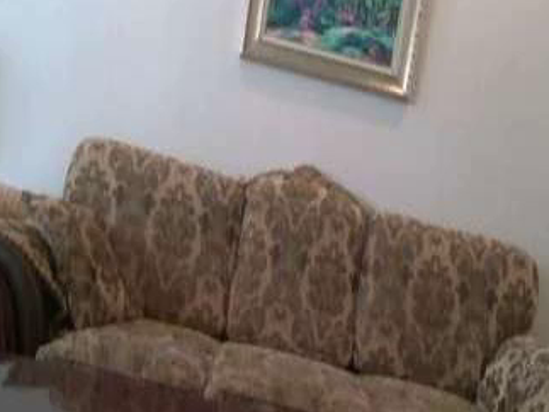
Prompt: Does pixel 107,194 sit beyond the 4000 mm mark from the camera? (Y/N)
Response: N

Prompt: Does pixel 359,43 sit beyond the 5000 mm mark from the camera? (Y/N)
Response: N

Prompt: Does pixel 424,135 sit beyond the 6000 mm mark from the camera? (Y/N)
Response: N

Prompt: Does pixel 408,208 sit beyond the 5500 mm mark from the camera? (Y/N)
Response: N

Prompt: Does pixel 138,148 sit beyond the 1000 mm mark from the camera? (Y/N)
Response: Y

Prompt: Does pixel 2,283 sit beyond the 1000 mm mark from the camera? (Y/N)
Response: Y

